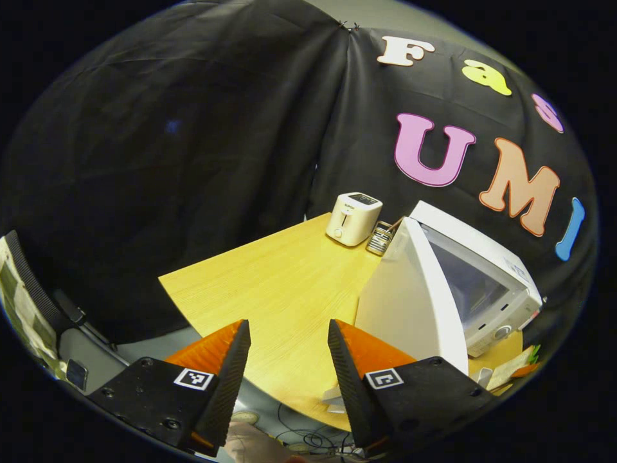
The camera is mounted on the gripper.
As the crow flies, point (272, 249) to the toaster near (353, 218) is 28cm.
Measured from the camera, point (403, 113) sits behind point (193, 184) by 12cm.
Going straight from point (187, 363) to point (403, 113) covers 97cm.
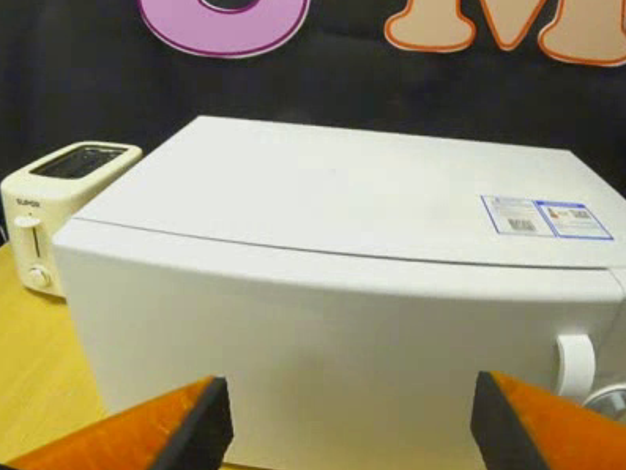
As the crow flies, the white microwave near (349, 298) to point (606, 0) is 59cm.
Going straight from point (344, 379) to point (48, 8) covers 75cm.
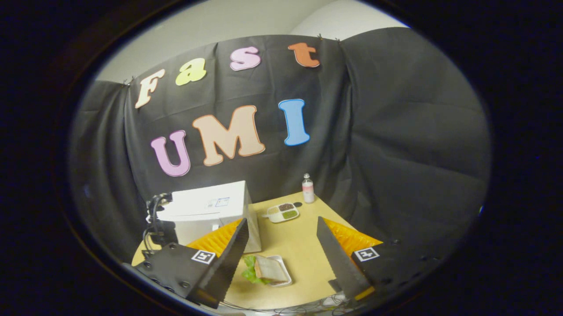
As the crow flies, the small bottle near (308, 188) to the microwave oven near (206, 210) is 52cm.
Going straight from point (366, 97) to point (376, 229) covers 108cm.
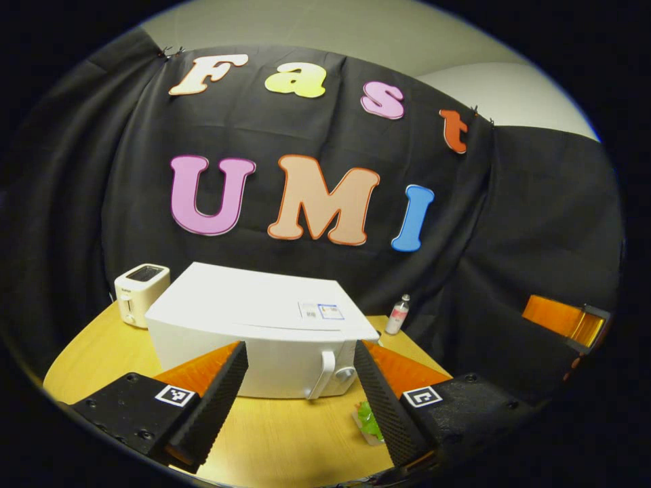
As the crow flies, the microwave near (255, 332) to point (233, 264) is 45cm.
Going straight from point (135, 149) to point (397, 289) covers 121cm.
